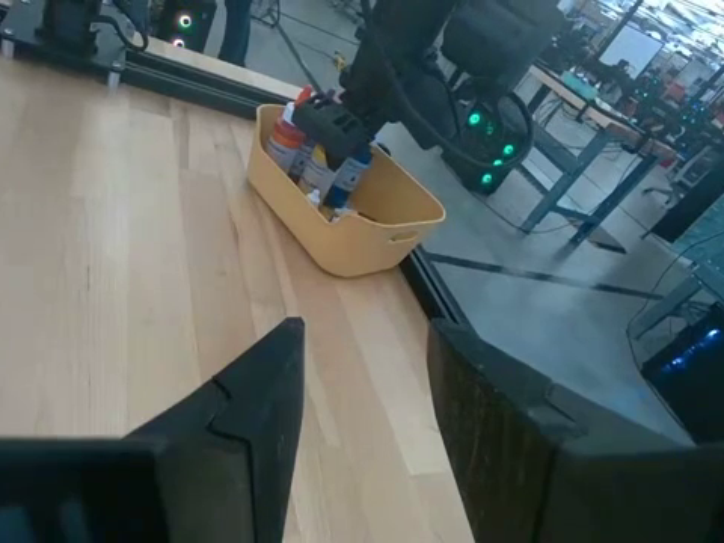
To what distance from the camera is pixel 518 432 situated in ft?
0.23

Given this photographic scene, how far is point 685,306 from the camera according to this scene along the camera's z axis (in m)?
2.87

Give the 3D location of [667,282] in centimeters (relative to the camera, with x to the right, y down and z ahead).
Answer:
(238.9, 8.8, 402.5)

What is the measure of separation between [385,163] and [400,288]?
149mm

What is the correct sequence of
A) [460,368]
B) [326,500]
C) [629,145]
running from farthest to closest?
[629,145]
[326,500]
[460,368]

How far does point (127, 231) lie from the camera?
0.39 m

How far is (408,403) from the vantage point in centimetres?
40.0

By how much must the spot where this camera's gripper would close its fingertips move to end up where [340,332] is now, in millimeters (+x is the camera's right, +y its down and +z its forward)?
(-21, 35, 314)

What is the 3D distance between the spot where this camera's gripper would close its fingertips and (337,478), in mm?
238

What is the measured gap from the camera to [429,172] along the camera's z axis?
3.48m

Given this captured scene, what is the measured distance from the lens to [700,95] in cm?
377.0

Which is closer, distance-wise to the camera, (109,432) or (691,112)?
(109,432)

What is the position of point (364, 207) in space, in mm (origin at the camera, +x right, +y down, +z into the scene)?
(1, -77, 586)

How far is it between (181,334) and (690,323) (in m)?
3.08

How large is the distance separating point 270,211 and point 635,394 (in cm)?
249.1

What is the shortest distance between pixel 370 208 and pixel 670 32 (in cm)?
418.6

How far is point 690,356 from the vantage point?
8.231 feet

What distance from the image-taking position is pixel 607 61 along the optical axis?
358.3 centimetres

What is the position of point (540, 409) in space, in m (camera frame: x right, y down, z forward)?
(0.024, 0.019, 0.070)

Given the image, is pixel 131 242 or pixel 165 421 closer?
pixel 165 421

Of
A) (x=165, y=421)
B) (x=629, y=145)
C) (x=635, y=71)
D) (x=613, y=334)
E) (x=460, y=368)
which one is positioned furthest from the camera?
(x=635, y=71)

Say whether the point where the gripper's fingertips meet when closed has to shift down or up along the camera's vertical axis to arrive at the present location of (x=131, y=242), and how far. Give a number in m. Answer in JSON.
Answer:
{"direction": "up", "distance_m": 0.041}

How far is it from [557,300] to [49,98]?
2.79m

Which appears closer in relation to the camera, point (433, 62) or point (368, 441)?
point (368, 441)

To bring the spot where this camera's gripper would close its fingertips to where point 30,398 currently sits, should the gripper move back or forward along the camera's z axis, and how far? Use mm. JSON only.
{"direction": "forward", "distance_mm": 144}

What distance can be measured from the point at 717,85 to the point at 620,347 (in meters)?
2.33

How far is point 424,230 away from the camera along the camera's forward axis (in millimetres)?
502
